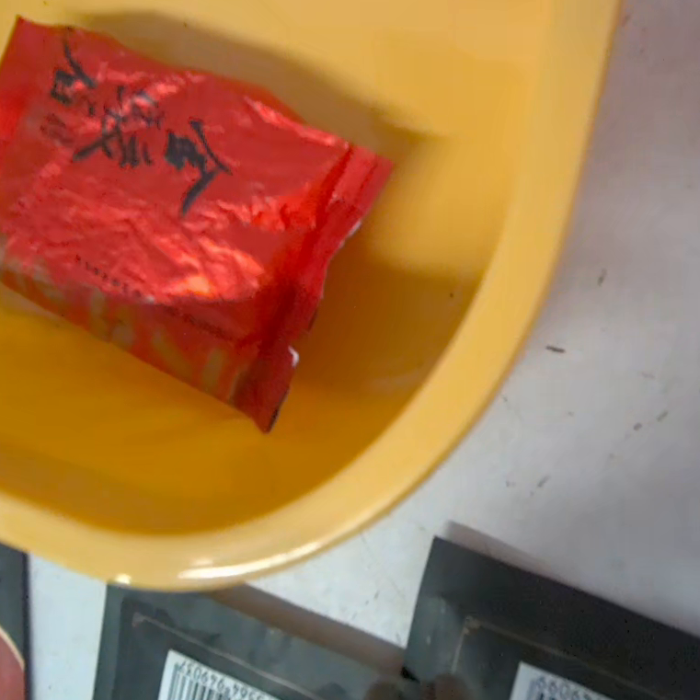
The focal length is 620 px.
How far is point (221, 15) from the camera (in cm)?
14.3
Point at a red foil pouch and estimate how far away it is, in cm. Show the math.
Location: (157, 205)
Endpoints: (93, 333), (212, 75)
Apparent span = √((212 − 93)² + (333 − 75)²) = 284 px
Physical span ≈ 5.3 cm
Distance = focal length × physical span ÷ apparent span = 620 × 5.3 ÷ 284 = 11.6 cm
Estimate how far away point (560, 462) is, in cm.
12.1
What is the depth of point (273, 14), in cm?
13.8
